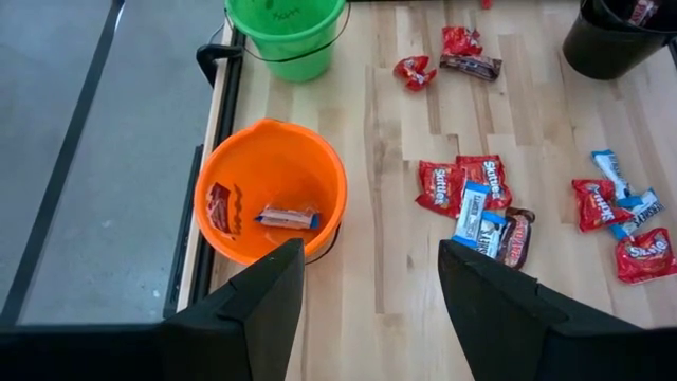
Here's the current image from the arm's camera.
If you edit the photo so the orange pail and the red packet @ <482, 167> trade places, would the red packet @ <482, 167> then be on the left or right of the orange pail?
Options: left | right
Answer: left
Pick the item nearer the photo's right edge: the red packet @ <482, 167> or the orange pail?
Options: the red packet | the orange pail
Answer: the red packet
